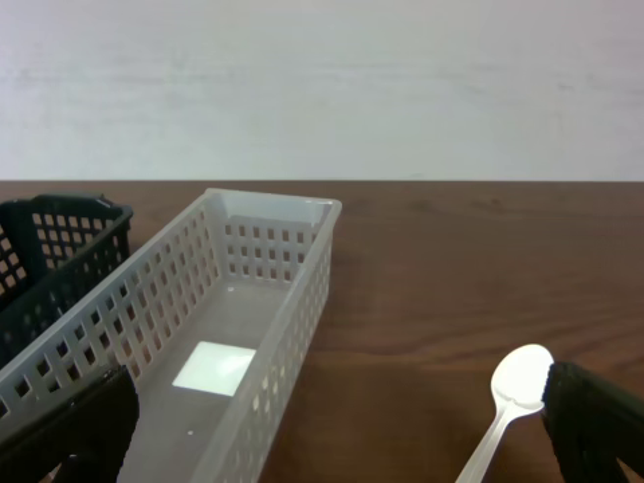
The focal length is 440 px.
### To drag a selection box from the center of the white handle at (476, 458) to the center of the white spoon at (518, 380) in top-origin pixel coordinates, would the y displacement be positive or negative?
negative

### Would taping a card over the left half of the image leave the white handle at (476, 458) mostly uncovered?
yes

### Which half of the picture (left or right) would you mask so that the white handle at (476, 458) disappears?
right

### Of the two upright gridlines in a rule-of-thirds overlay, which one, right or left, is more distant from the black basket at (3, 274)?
right

